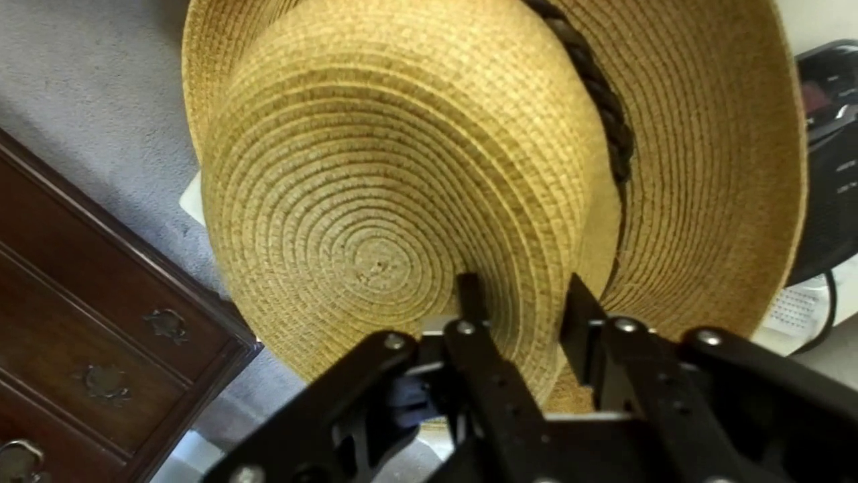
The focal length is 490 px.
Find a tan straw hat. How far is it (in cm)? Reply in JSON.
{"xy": [403, 123], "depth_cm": 14.3}
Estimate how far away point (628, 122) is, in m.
0.22
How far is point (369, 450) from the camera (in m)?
0.11
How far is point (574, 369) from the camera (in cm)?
14.7
